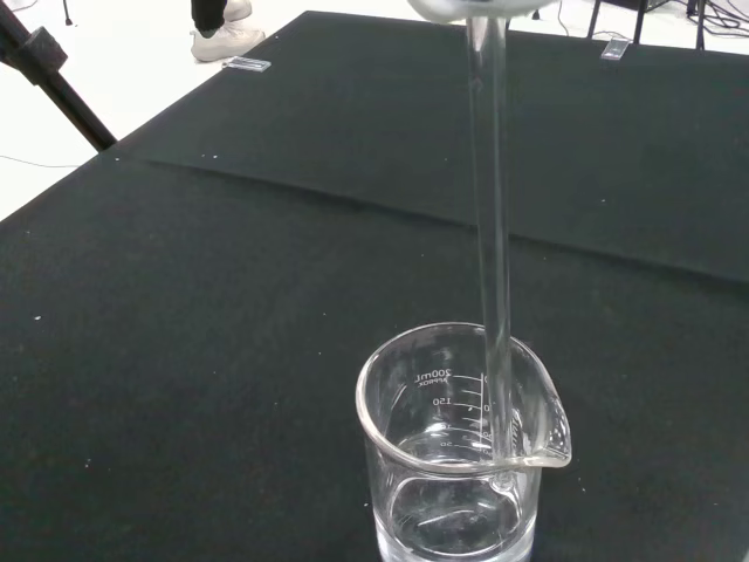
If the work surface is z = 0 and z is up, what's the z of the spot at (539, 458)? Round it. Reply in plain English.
Its height is 4 in.
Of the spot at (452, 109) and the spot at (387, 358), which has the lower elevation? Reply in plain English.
It's the spot at (452, 109).
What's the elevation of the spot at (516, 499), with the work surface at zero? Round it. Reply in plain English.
It's 2 in up.
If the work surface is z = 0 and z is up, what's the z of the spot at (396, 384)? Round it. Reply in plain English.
Its height is 3 in.
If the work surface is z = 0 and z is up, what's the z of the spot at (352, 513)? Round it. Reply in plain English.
It's 0 in up.
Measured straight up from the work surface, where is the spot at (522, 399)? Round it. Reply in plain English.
It's 3 in up.
